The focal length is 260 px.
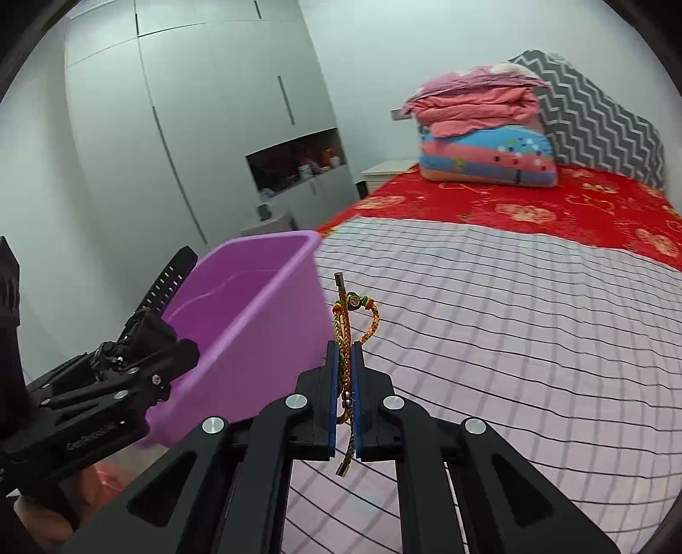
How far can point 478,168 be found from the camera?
888 millimetres

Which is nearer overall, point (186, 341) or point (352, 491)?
point (186, 341)

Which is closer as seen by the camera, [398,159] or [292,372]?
[292,372]

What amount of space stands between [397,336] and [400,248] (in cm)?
30.2

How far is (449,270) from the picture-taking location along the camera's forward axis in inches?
20.62

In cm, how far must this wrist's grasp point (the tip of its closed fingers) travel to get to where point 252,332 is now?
16.4

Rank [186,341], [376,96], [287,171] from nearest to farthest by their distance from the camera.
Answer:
[186,341], [376,96], [287,171]

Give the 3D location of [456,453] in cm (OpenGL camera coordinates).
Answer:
(3.3, -4.8, -6.0)

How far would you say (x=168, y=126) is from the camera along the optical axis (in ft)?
3.453

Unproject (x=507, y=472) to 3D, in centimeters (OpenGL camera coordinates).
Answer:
(4.3, -4.8, -4.6)

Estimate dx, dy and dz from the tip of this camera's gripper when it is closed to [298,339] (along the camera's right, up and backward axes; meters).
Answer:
(-0.062, -0.029, -0.217)

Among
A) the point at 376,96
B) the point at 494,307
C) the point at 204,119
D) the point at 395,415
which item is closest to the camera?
the point at 395,415

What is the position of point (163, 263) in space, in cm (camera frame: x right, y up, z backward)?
(-107.0, 16.1, -128.6)

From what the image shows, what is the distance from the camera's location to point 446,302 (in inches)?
17.77

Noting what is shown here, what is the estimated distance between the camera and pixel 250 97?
4.539ft

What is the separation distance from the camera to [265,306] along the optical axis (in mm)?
265

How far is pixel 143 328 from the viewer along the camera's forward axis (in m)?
0.115

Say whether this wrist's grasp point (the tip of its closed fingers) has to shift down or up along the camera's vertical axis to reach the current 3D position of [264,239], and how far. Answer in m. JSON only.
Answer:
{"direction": "up", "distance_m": 0.122}

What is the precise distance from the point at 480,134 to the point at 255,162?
5.695 feet

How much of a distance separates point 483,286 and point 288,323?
0.373 m

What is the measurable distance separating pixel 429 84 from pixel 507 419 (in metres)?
1.277

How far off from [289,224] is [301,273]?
1.216m

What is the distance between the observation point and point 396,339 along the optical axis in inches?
16.35

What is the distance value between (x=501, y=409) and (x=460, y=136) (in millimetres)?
1028

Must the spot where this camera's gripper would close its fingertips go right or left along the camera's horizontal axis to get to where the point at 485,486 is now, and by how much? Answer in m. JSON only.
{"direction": "right", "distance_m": 0.033}

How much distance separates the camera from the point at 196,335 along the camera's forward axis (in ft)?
1.375
